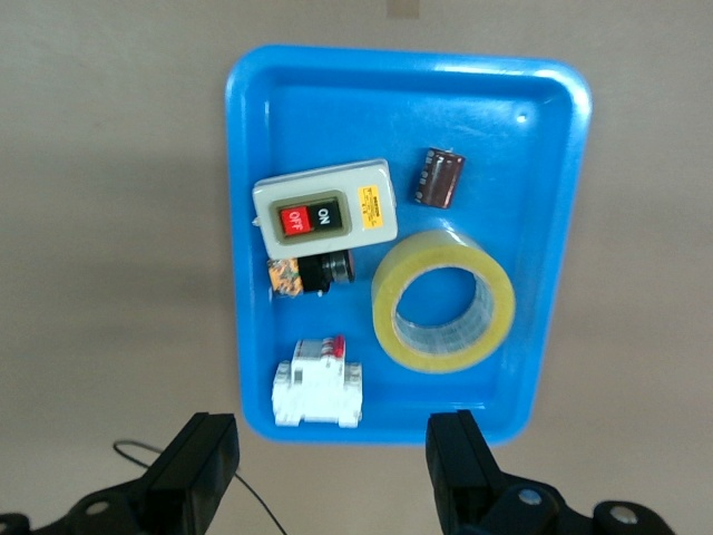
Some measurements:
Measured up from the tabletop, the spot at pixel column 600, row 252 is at 0.0 cm.
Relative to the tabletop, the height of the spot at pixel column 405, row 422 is 1.8 cm.
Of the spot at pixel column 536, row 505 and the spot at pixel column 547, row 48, the spot at pixel column 536, row 505 is higher.
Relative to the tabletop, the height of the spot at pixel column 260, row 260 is 2.1 cm.
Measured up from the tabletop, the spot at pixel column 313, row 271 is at 3.0 cm.
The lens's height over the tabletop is 35.7 cm.
